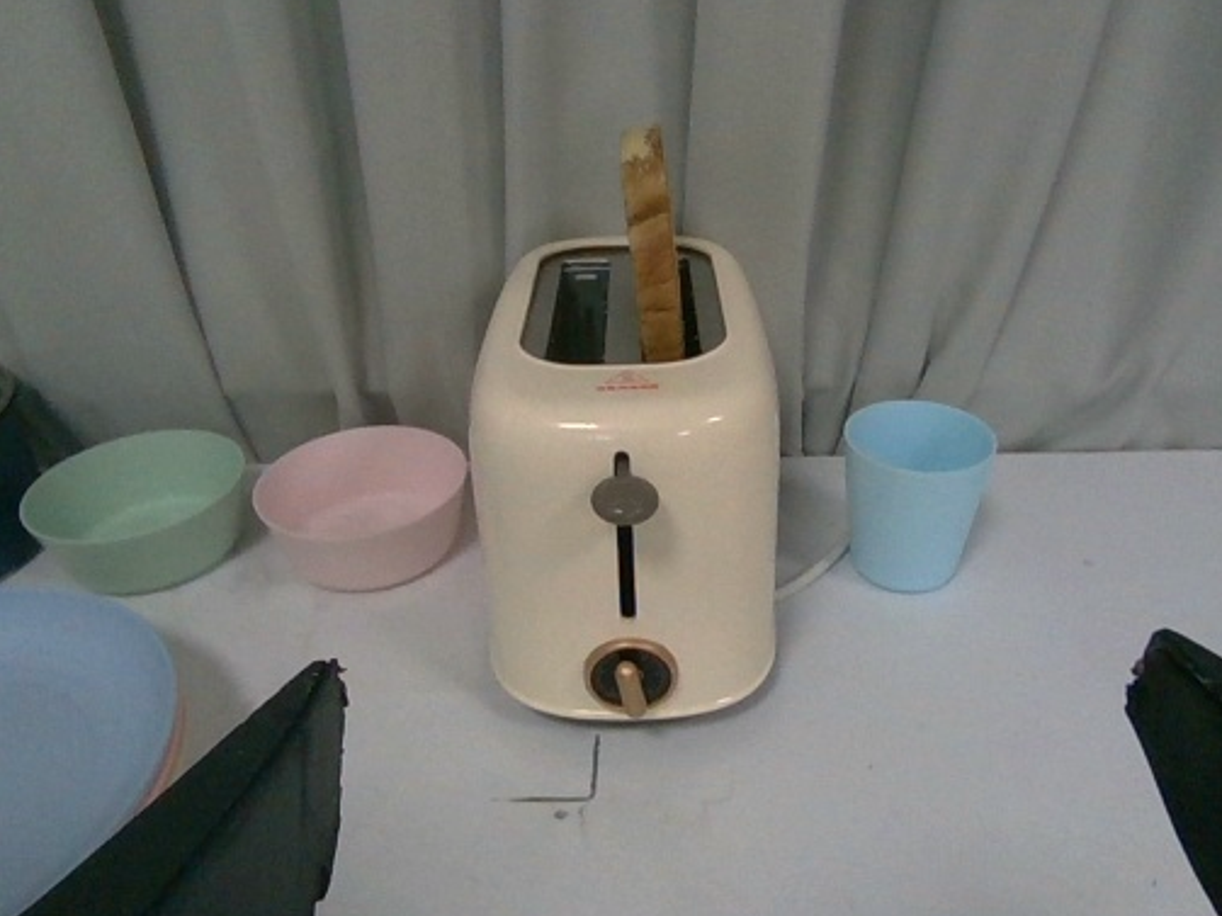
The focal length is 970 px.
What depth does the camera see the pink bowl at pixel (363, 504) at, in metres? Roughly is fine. around 0.60 m
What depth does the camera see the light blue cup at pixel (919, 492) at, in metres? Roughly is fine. around 0.48 m
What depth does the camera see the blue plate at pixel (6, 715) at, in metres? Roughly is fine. around 0.45 m
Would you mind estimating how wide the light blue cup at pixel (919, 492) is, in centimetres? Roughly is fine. around 7 cm
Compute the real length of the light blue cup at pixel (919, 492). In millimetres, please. around 104 mm
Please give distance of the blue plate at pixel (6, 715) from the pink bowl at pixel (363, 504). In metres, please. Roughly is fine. around 0.22 m
